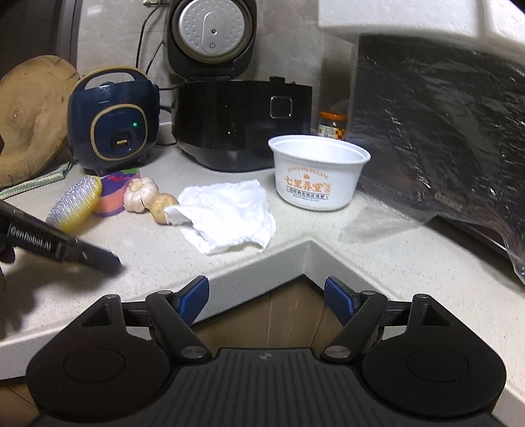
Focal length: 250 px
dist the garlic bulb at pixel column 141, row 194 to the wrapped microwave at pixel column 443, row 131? 39.8 cm
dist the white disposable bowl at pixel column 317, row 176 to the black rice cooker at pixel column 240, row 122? 18.1 cm
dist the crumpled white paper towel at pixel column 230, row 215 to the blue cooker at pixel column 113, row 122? 31.0 cm
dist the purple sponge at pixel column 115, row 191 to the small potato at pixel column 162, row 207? 9.0 cm
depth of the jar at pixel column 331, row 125 46.3 cm
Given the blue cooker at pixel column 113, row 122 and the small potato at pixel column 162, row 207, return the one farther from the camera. The blue cooker
